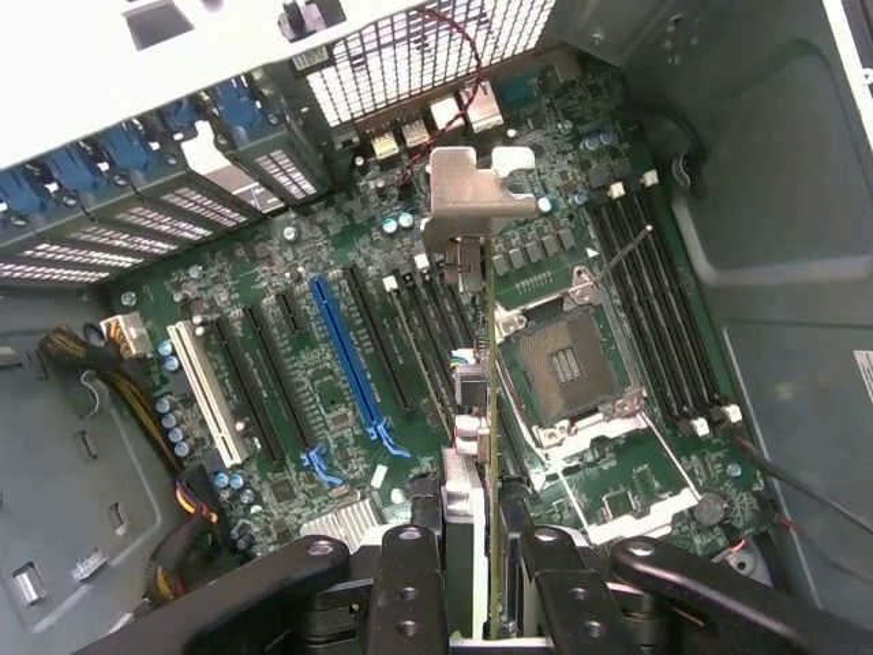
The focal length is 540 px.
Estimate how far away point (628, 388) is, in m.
0.32
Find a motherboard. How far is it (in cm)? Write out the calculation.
Location: (310, 333)
Opposite edges: (203, 464), (694, 283)
Size in the image = √((694 - 203)² + (464 - 283)²) = 523 px
Real size ≈ 30.7 cm
Distance = focal length · real size / size in the image = 540 · 30.7 / 523 = 31.7 cm
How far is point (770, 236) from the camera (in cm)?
24.8
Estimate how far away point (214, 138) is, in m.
0.20
